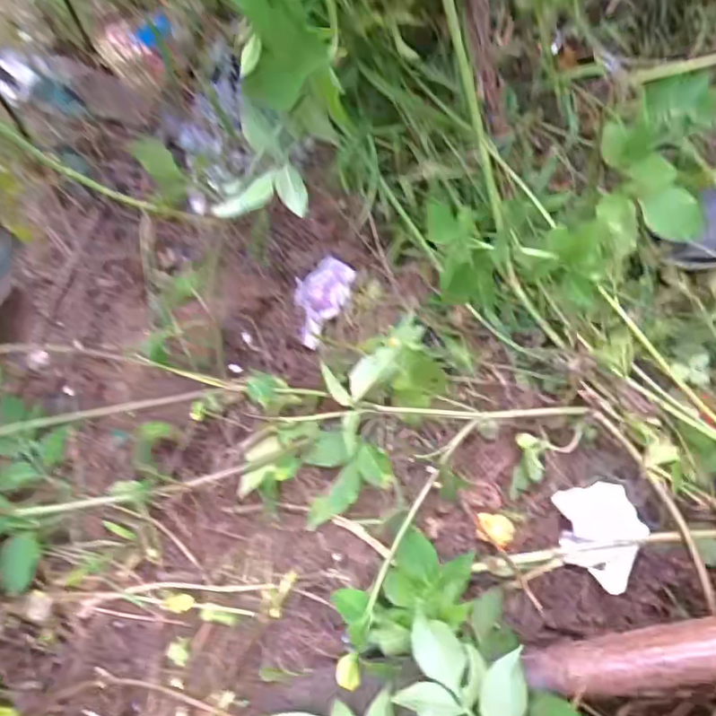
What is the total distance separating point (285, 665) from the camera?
44.1 cm

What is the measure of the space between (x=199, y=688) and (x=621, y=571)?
31.5 cm

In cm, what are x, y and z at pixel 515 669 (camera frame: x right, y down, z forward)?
(9.2, 18.2, 34.9)

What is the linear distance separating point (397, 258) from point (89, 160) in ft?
1.067

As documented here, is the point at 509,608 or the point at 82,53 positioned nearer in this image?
the point at 509,608

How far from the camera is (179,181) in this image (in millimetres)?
596

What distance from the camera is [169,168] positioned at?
60.0cm

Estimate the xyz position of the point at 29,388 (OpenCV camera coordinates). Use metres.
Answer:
(-0.293, 0.028, 0.533)

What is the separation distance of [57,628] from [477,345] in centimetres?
40.1

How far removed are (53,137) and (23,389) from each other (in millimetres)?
253

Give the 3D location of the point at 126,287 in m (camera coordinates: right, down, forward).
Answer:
(-0.219, -0.067, 0.568)

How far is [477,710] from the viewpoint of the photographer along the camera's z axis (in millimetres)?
343

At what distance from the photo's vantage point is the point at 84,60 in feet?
2.024

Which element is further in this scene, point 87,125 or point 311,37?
point 87,125

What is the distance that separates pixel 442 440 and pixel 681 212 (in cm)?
23.8

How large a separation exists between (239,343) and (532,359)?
0.261 metres

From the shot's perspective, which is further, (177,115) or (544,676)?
(177,115)

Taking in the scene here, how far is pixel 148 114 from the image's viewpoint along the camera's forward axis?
0.601 meters

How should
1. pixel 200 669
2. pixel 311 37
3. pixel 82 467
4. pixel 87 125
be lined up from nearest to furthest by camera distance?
pixel 311 37 < pixel 200 669 < pixel 82 467 < pixel 87 125

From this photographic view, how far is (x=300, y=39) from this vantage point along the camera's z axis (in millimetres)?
299

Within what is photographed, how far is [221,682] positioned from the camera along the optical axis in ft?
1.410

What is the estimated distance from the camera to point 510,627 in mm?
441

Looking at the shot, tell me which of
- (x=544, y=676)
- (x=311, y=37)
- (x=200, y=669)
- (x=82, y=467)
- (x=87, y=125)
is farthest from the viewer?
(x=87, y=125)
